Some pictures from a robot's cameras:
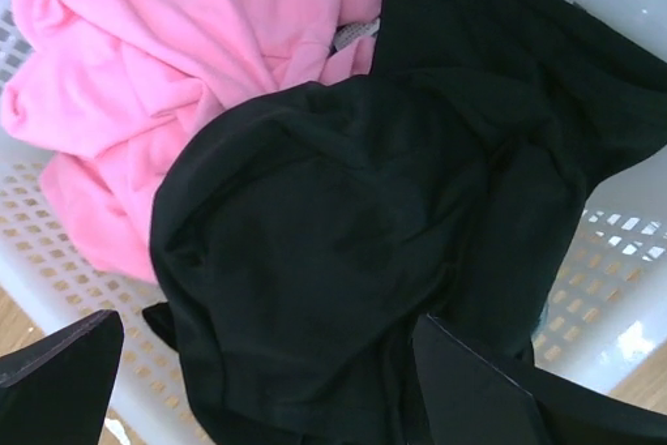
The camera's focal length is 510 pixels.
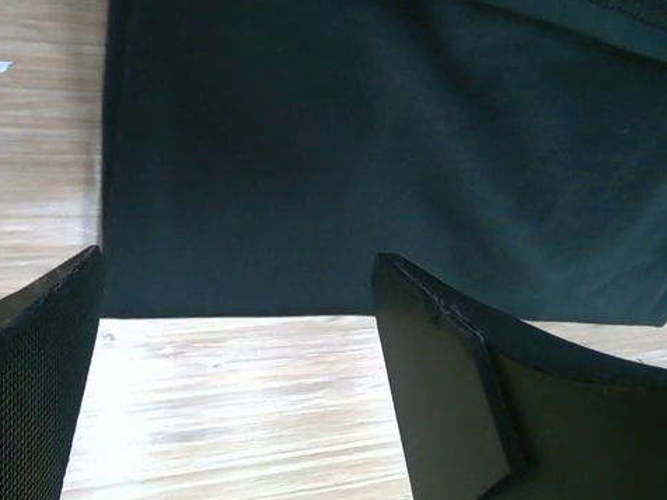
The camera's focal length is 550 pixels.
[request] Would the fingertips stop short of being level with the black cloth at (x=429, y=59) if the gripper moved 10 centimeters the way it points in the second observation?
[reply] no
